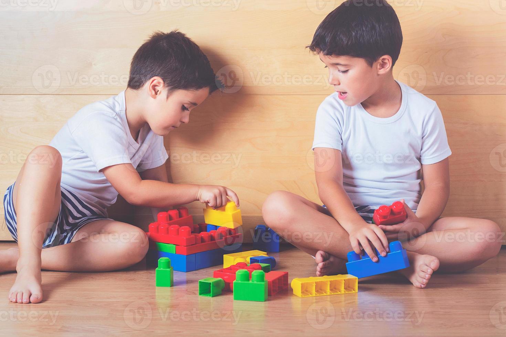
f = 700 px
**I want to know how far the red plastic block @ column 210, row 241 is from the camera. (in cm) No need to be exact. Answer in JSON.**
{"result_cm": 152}

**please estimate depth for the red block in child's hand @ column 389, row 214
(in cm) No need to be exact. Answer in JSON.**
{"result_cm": 136}

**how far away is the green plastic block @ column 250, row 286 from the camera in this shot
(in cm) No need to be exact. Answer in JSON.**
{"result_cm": 127}

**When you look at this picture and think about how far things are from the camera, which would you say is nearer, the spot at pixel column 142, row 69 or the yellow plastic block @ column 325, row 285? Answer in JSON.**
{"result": "yellow plastic block @ column 325, row 285"}

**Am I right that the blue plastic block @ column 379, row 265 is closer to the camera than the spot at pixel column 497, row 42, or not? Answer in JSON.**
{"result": true}

